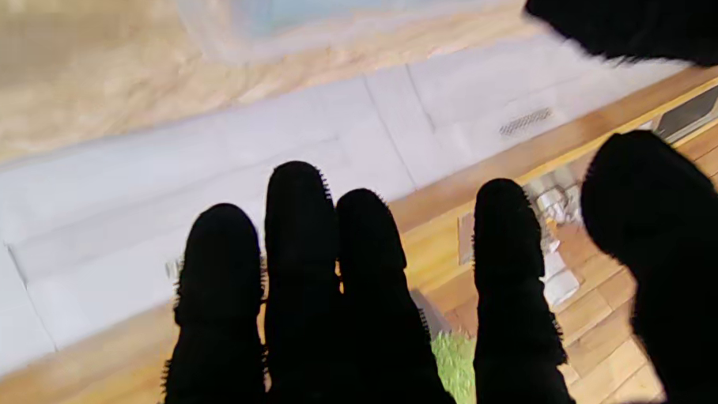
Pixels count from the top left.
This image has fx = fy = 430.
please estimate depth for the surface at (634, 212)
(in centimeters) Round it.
7 cm
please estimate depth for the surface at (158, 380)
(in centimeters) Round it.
32 cm
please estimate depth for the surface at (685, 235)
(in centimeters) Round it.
6 cm
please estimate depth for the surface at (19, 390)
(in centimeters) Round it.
30 cm
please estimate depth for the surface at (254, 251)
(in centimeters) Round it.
10 cm
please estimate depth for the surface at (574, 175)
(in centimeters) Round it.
47 cm
